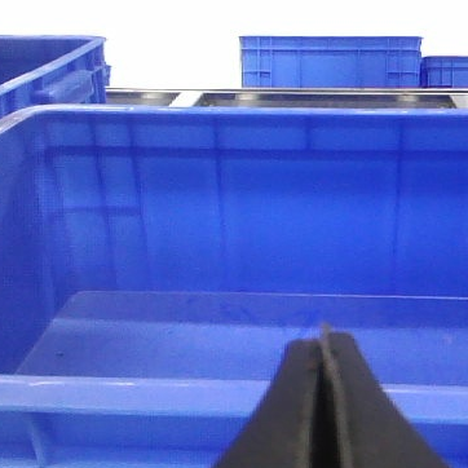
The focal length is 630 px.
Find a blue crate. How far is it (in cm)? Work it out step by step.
Location: (274, 62)
Endpoints: (242, 62), (419, 62)
Size in the image = 419 − 242 = 177 px
Physical size ≈ 42.1 cm
Distance from the camera = focal length × physical size / size in the image = 630 × 42.1 / 177 = 149.8 cm
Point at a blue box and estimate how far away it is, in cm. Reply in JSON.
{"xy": [440, 70], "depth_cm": 184.4}
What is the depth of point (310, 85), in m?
1.529
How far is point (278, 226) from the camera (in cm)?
50.8
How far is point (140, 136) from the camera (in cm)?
48.4
